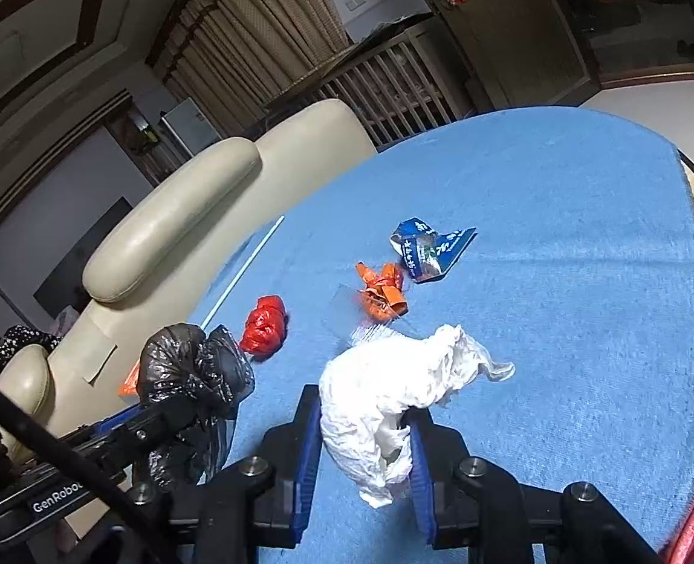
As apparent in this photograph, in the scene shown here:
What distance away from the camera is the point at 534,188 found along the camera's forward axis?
37.8cm

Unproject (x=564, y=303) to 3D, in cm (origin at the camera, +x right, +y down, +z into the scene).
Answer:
(16.4, 1.5, 24.6)

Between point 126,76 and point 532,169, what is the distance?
16.352 ft

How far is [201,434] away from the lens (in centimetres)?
16.0

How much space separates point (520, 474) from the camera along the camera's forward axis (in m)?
0.179

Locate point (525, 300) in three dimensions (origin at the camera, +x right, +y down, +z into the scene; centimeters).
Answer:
(14.3, 1.4, 27.3)

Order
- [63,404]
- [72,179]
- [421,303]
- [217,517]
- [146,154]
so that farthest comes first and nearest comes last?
[146,154] → [72,179] → [63,404] → [421,303] → [217,517]

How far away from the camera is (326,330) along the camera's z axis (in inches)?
16.37

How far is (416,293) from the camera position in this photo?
36.4 centimetres

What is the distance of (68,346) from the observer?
64.5 cm

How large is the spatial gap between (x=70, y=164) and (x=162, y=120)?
4.078 ft

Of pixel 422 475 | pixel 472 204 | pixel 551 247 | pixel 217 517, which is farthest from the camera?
pixel 472 204

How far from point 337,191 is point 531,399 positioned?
0.649 meters

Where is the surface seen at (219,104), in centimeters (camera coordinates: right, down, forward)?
(-147.6, -205.3, 374.0)

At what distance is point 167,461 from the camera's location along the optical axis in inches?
5.49

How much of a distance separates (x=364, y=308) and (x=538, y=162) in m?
0.298

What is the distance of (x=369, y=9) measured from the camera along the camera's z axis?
2278 millimetres

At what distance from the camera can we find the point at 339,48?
2629 millimetres

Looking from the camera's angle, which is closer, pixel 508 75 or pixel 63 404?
pixel 63 404

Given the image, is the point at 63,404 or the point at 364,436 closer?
the point at 364,436

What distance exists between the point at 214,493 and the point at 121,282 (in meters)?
0.762

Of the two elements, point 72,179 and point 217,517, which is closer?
point 217,517

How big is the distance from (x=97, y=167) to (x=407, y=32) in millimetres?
3704
